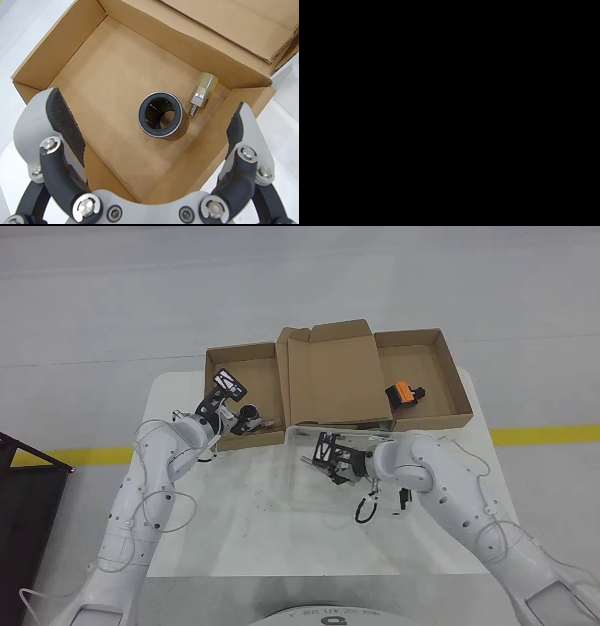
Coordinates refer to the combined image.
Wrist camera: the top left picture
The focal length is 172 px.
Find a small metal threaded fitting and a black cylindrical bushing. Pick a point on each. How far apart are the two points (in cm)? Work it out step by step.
Small metal threaded fitting: pixel (201, 93), depth ≈ 22.3 cm
Black cylindrical bushing: pixel (160, 116), depth ≈ 24.0 cm
Difference across the image ≈ 6.2 cm
Depth difference = 24.0 - 22.3 = 1.7 cm
Straight-line distance = sqrt(difference across the image^2 + depth difference^2) = sqrt(6.2^2 + 1.7^2) = 6.4 cm
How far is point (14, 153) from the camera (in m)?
0.317
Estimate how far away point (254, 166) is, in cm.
7.7
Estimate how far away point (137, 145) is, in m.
0.252
